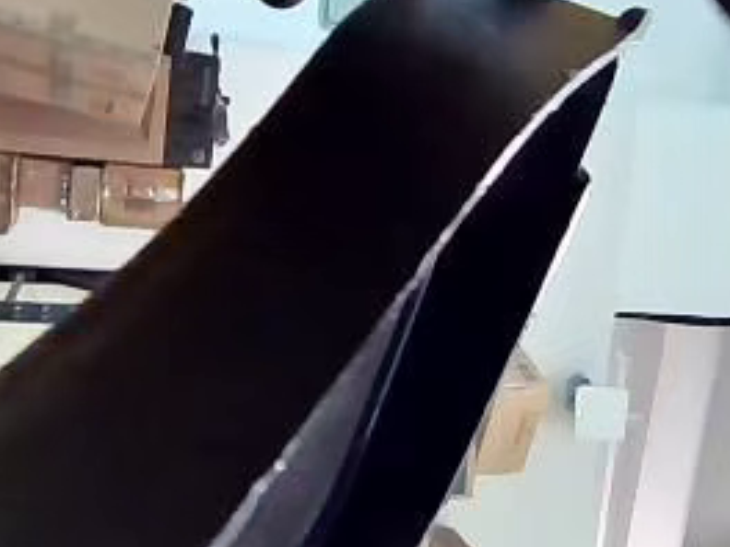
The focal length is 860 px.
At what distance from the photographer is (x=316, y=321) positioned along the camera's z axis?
96 millimetres

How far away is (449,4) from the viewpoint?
135mm

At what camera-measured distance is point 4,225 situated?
1320 mm

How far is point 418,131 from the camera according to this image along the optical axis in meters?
0.12

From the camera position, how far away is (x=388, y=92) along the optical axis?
0.12 metres

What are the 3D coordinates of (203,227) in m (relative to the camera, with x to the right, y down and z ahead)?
(-0.020, -0.006, 0.105)

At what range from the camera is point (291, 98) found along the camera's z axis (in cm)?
12.5

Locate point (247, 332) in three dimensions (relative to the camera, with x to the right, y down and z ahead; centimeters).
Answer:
(-1.3, 0.7, 9.4)

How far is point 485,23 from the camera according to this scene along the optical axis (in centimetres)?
13.1

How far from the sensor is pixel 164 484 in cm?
8.4

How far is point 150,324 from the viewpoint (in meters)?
0.09
